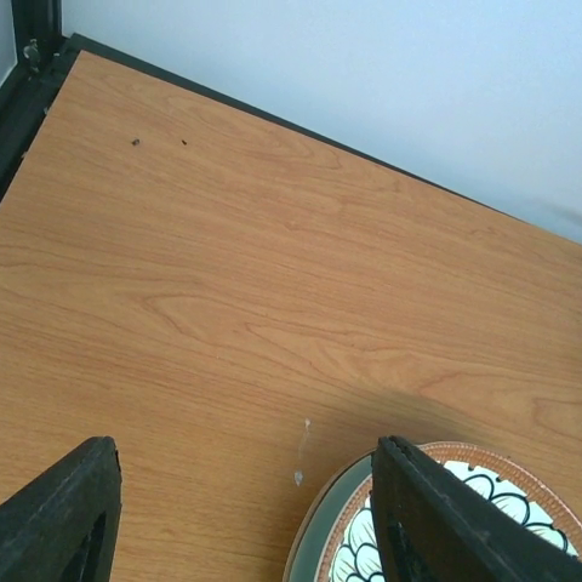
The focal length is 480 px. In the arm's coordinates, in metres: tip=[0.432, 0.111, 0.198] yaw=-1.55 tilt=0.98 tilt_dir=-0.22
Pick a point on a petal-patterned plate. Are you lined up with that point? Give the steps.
Petal-patterned plate: at (334, 548)
Going straight down, the gripper lands at: (128, 522)
Gap right in the picture ≈ 0.095 m
Gap up in the picture ≈ -0.012 m
Picture right, in the arm's axes = (cos(yaw), sin(yaw)) = (cos(-1.55), sin(-1.55)) = (0.021, -1.000)
Picture up, in the arm's axes = (-sin(yaw), cos(yaw)) = (1.000, 0.021)
Move = gap right × picture right + gap up × picture up = 0.095 × (0.021, -1.000) + (-0.012) × (1.000, 0.021) = (-0.010, -0.095) m
Goal = tip + move = (0.432, 0.111) + (-0.010, -0.095) = (0.422, 0.016) m
Distance to move = √((-0.010)² + (-0.095)²) = 0.096 m
Lined up (within 0.02 m)? 0.096 ≥ 0.02, so no
